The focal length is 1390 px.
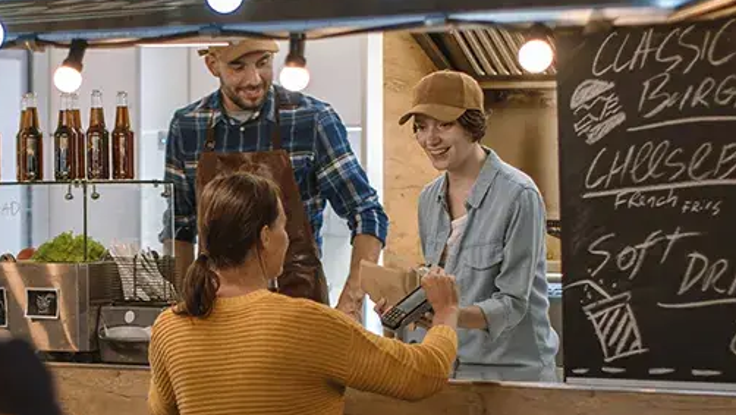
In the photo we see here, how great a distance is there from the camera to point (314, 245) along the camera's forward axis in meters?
4.94

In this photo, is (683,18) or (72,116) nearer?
(683,18)

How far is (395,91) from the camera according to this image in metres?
7.20

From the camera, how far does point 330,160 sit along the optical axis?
4958mm

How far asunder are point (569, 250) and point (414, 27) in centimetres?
87

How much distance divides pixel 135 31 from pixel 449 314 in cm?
160

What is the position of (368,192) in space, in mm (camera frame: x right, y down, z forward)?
(3, -53, 5000)

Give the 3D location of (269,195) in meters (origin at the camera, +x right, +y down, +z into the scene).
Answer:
(-0.24, -0.03, 3.40)

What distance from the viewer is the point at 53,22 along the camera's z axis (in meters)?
4.71

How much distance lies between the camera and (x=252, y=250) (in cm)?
337

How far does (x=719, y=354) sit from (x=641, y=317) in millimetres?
259

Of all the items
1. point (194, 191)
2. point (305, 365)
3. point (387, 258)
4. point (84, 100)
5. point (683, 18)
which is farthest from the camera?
point (84, 100)

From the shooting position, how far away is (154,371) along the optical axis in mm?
3513

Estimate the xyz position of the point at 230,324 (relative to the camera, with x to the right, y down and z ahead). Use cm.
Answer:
(-33, 28, 332)

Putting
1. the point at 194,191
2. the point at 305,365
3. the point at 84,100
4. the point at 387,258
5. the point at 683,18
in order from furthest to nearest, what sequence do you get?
the point at 84,100
the point at 387,258
the point at 194,191
the point at 683,18
the point at 305,365

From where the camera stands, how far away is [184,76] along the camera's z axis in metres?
8.05

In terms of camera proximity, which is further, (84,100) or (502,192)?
(84,100)

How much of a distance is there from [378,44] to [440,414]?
3.02 m

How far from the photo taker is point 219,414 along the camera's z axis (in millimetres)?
3347

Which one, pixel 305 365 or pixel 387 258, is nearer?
pixel 305 365

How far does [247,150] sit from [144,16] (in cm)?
61

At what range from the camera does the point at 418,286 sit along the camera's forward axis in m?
4.08

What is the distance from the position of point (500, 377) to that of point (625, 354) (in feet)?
1.38
